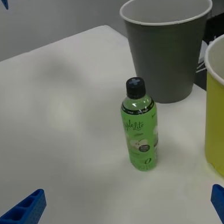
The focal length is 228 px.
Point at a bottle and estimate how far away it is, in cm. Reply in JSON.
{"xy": [139, 124], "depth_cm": 38.0}
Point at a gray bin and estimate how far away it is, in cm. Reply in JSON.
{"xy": [165, 42], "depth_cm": 47.9}
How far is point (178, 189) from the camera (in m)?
0.443
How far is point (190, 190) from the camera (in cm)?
44.0
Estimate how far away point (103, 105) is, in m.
0.654
